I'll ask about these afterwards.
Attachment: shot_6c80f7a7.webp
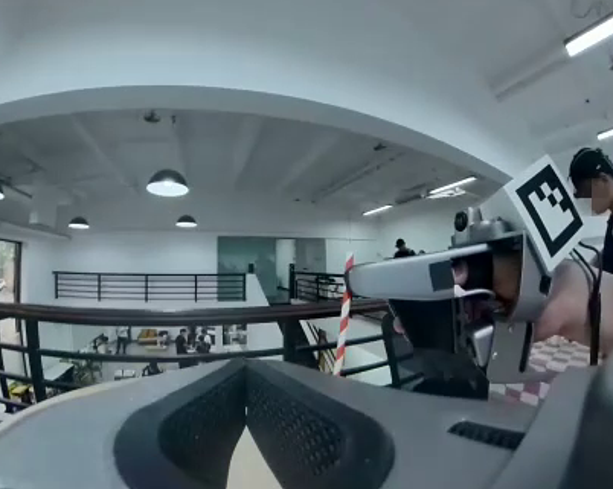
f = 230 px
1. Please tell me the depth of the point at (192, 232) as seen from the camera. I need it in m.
Its depth is about 6.30 metres.
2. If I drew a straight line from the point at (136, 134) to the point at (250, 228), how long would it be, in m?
The distance is about 4.34 metres.
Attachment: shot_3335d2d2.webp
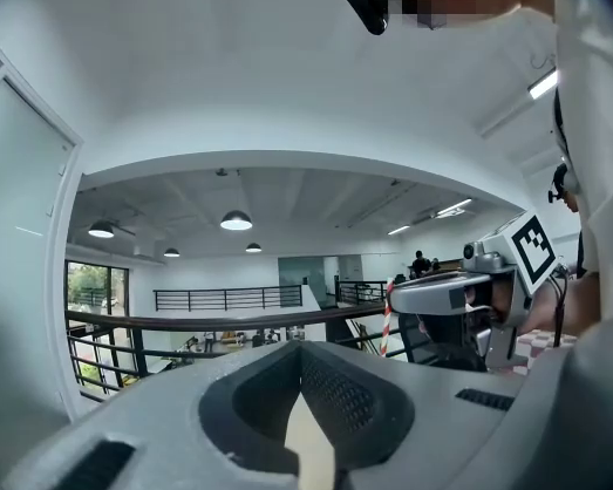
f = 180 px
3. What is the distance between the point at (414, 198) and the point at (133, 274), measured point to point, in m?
Close to 10.01 metres.
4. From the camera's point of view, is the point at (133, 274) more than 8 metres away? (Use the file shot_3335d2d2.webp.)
no
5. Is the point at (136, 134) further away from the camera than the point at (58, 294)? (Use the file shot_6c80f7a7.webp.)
no
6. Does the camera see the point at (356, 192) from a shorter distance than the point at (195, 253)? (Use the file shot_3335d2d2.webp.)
yes
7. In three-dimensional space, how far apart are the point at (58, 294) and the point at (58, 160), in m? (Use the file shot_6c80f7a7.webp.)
They're about 4.46 metres apart.
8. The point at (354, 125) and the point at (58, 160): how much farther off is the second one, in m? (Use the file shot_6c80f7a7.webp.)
It's 1.28 metres deeper.
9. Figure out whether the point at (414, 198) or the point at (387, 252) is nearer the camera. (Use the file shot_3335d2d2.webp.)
The point at (414, 198) sits closer.
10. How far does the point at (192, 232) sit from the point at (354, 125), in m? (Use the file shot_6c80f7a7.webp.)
Estimated: 6.05 metres.
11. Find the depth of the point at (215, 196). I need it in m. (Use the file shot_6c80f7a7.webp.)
Somewhere near 6.46 metres.
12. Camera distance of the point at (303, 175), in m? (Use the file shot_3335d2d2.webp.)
It's roughly 4.10 metres from the lens.
